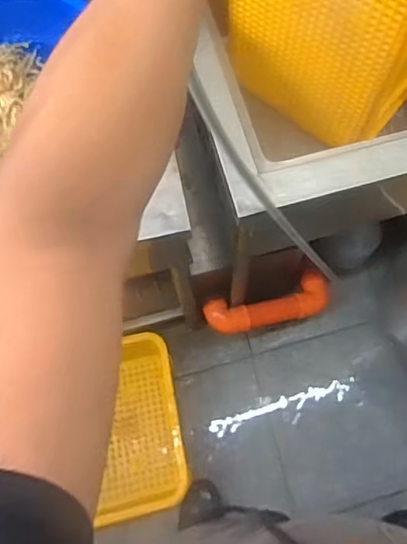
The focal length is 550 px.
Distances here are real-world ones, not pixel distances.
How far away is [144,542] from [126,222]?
117.9 centimetres

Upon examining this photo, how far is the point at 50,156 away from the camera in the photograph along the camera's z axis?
26.2 centimetres

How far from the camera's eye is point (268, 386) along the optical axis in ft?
5.130

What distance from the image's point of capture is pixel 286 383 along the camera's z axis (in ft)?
5.144

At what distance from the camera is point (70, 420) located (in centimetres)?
24.0

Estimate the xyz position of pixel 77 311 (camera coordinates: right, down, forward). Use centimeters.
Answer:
(-5.6, 1.5, 26.3)

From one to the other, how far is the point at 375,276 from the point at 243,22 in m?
0.861

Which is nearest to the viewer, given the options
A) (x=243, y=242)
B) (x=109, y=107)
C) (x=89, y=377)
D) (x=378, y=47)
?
(x=89, y=377)

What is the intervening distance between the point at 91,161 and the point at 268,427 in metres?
1.324

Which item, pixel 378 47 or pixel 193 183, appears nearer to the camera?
pixel 378 47

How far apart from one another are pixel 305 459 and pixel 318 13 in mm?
1094

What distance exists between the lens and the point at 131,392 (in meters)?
1.544

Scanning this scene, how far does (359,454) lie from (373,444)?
4.3 centimetres

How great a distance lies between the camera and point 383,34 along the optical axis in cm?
75.1

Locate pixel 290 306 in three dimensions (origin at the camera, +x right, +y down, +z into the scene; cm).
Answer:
(22.5, 7.8, 147.2)

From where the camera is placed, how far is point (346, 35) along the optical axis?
2.640 feet

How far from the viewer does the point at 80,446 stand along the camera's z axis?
9.45 inches

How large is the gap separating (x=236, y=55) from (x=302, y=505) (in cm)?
106.7

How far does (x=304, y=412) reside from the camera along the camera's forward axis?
4.966ft

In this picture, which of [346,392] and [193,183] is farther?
[346,392]

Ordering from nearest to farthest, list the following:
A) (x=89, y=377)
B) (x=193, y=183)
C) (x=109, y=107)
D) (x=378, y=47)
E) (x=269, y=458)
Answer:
(x=89, y=377)
(x=109, y=107)
(x=378, y=47)
(x=193, y=183)
(x=269, y=458)

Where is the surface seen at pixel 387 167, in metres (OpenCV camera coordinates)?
(0.286, -0.162, 0.834)

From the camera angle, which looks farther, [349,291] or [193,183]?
[349,291]
